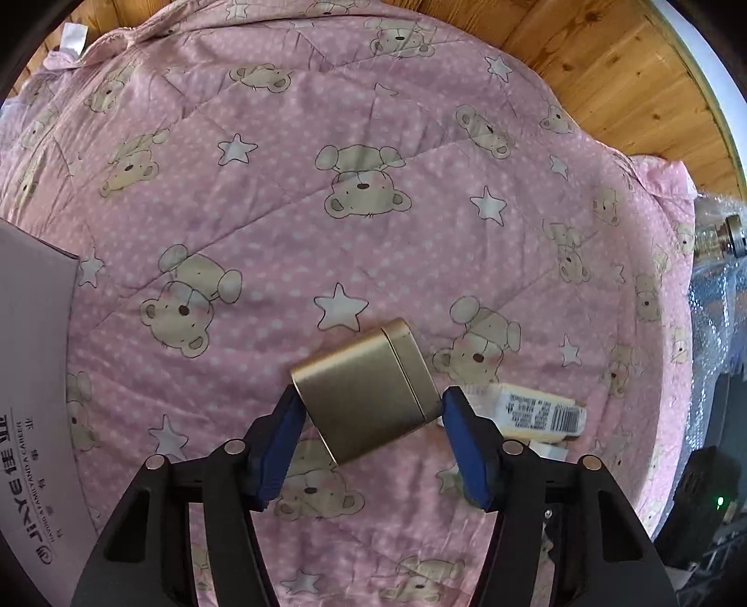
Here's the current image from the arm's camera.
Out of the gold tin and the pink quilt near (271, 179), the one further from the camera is the pink quilt.
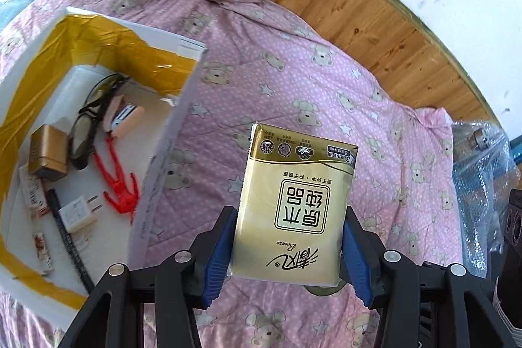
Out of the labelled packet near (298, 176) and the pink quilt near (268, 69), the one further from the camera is the pink quilt.
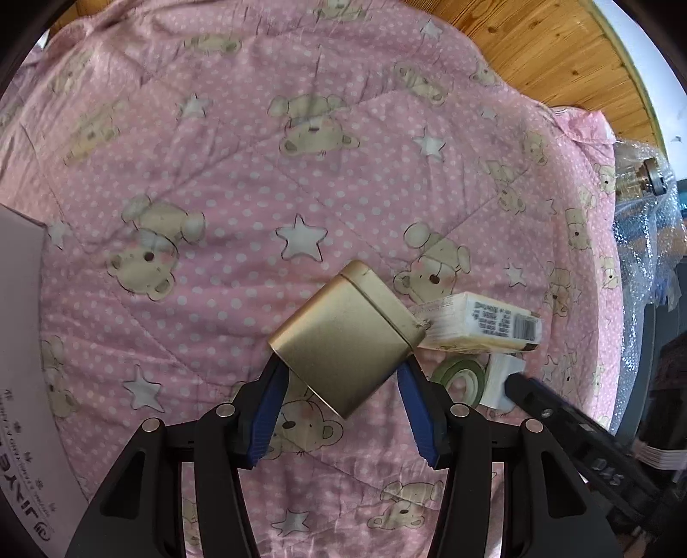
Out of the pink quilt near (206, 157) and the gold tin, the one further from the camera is the pink quilt.
